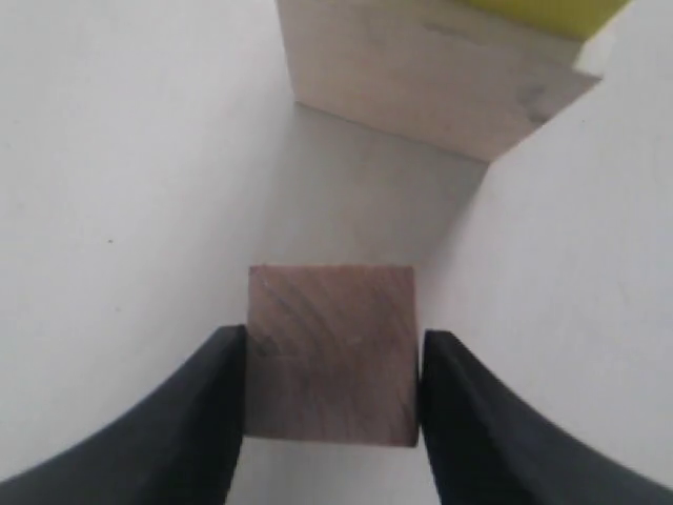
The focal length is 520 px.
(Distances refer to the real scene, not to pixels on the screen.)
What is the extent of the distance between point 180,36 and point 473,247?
139 mm

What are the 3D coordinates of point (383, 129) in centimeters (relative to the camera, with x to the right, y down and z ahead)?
(1.9, -3.8, 19.9)

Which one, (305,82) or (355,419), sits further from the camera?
(305,82)

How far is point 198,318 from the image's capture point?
0.19m

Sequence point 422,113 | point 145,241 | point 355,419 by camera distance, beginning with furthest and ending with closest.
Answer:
point 145,241
point 422,113
point 355,419

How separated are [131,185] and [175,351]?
64 mm

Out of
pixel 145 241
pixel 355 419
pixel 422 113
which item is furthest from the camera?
pixel 145 241

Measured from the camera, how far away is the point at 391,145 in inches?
7.84

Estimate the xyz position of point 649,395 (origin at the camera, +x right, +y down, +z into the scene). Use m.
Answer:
(0.116, 0.061, 0.193)

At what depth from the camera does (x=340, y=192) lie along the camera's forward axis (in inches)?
7.76

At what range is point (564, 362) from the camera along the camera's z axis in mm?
193

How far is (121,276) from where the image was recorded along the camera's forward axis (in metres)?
0.19

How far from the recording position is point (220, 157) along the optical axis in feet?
0.65

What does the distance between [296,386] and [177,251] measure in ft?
0.39

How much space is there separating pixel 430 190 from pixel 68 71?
0.14 m

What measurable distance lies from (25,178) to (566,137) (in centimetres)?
20.6

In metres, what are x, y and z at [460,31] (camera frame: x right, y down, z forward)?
(0.029, -0.046, 0.120)

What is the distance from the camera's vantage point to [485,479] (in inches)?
3.09

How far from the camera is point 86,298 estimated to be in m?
0.19

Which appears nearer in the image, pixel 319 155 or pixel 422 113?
pixel 422 113

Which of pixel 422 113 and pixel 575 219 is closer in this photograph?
pixel 422 113

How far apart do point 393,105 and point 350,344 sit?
95mm

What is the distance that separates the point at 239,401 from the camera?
0.349ft
